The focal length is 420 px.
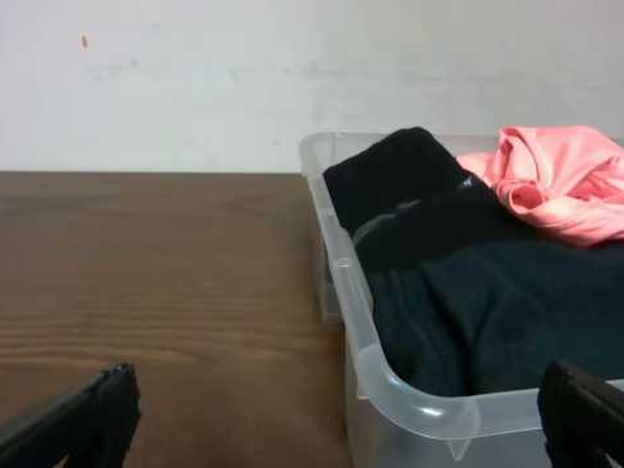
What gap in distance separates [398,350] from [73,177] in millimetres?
547

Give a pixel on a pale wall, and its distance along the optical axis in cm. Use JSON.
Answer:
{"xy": [170, 79], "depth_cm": 55.3}

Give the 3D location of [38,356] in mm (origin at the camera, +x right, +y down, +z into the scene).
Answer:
(-201, 90, 316)

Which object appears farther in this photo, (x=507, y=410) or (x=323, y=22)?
(x=323, y=22)

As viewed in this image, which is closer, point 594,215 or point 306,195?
point 594,215

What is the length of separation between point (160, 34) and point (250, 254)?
0.30 metres

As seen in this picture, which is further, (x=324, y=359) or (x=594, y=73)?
(x=594, y=73)

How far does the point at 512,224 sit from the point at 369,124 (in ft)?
1.27

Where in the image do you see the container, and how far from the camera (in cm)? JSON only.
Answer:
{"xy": [347, 313], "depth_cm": 17.5}

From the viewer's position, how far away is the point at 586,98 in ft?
2.03

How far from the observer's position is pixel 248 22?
526mm

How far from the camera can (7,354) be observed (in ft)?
1.04

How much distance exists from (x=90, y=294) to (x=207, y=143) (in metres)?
0.29

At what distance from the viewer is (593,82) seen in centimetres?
60.6

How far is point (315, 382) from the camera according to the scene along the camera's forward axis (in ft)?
1.00

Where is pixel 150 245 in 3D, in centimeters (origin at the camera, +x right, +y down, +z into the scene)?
(-16.9, 1.2, 45.0)

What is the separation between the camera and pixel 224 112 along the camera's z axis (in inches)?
22.83

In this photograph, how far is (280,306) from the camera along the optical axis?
1.231ft

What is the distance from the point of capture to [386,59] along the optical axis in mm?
562
